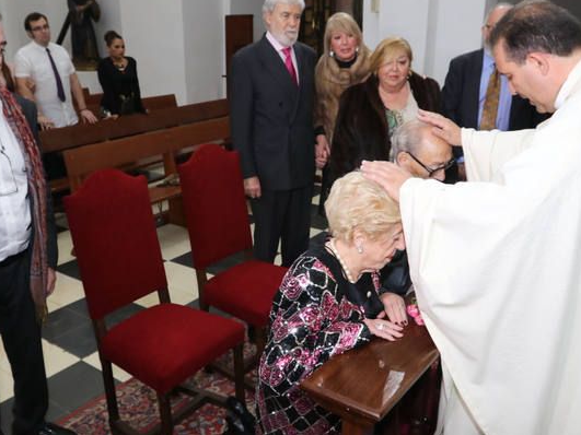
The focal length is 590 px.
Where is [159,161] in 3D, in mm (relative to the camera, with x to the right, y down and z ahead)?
(-1324, -568, 5874)

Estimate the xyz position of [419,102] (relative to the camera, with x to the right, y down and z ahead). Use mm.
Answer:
(709, -635, 3230)

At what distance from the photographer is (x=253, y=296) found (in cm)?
264

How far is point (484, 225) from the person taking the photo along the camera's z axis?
148 cm

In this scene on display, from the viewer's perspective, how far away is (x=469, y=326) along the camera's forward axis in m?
1.51

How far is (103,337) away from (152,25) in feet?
20.9

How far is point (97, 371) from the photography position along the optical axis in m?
3.00

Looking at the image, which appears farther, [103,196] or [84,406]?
[84,406]

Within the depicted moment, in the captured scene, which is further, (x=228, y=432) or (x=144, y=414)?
(x=144, y=414)

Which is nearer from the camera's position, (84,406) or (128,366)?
(128,366)

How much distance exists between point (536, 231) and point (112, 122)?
177 inches

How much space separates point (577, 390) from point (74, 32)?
9229 mm

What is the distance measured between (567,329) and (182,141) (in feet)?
13.5

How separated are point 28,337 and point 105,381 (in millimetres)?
364

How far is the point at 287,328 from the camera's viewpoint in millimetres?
1599

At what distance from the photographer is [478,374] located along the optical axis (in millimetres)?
1557

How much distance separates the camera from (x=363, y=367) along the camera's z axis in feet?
4.92

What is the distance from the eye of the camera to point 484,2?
16.0 ft

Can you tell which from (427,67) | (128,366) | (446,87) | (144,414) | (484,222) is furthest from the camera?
(427,67)

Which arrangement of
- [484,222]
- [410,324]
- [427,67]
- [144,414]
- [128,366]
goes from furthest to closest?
[427,67], [144,414], [128,366], [410,324], [484,222]

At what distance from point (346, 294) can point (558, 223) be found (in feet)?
1.97

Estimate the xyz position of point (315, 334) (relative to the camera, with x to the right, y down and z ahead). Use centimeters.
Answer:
(7, 32, 160)

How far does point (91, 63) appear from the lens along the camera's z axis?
9238 millimetres
